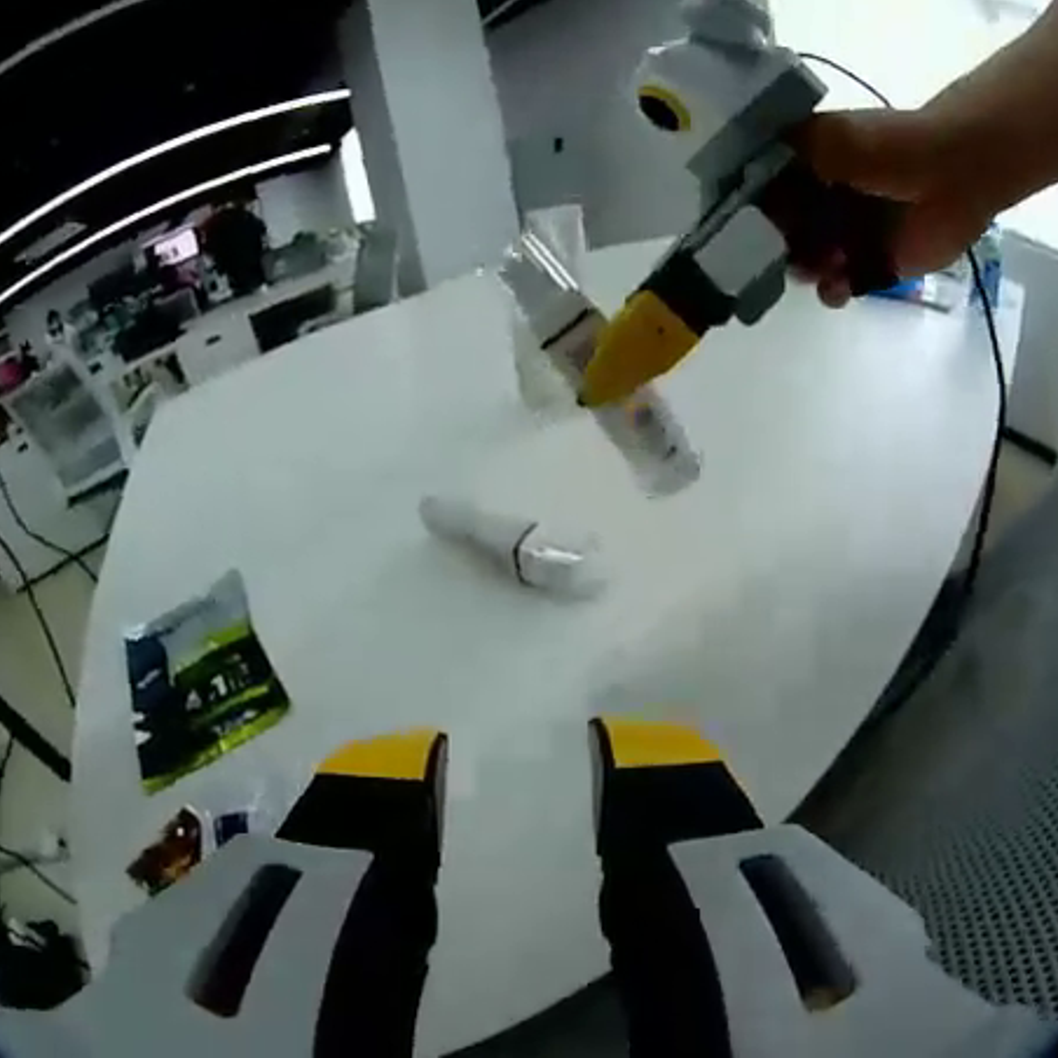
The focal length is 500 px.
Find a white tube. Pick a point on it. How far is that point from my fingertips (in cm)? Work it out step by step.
Where the fingertips would meet: at (511, 687), depth ≈ 12.4 cm
White tube: at (551, 565), depth ≈ 27.7 cm
Ahead = object depth − fingertip depth = 27.7 − 12.4 = 15.3 cm
Right of the fingertips ≈ 1.9 cm
Down from the fingertips ≈ -1.2 cm
Total distance = √(ahead² + right² + down²) = √(15.3² + 1.9² + (-1.2)²) = 15.5 cm
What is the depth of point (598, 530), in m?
0.322
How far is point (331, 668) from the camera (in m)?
0.259
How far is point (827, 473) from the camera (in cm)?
32.5
